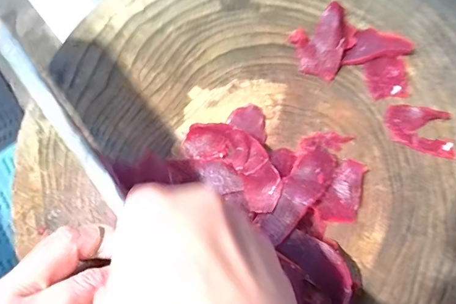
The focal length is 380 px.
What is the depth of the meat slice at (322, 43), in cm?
30.8
